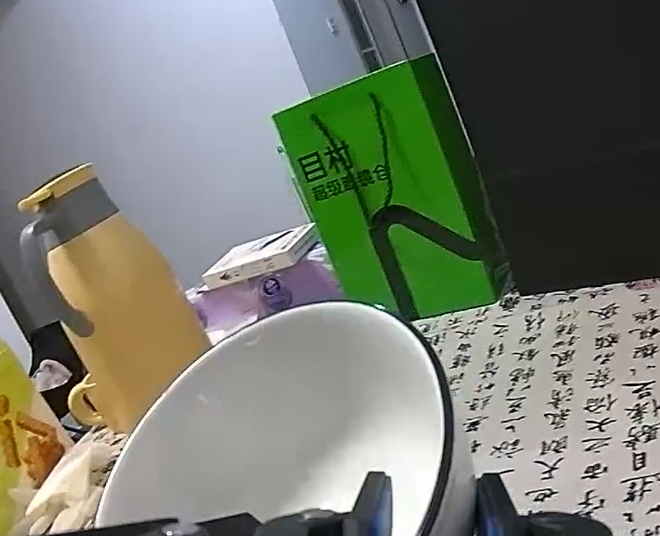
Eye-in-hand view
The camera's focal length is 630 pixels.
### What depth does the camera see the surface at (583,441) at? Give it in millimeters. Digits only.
398

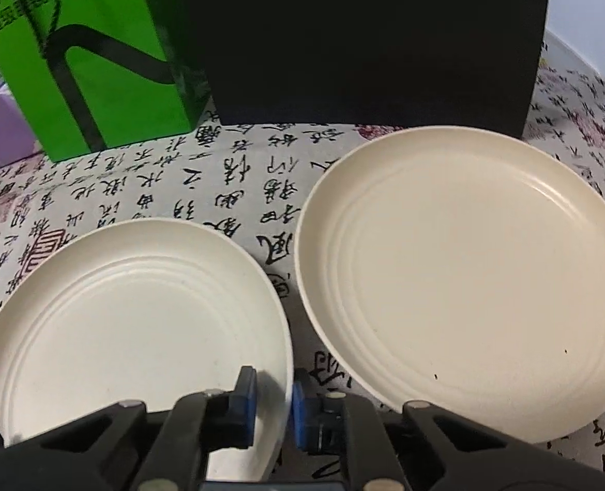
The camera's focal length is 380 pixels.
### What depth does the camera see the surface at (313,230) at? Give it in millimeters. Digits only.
208

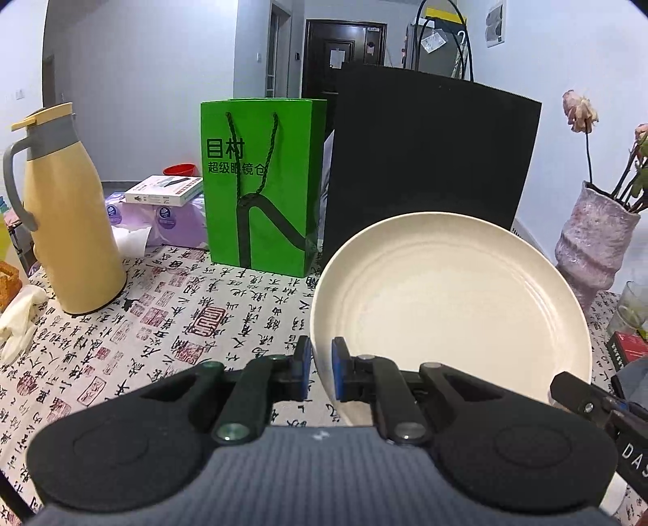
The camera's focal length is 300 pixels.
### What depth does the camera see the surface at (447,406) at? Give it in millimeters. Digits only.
69

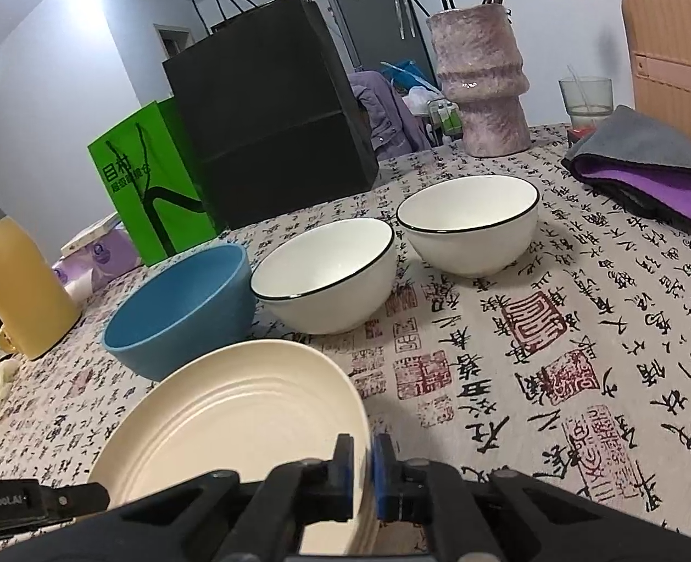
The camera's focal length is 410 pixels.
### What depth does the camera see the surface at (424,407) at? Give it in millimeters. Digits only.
230

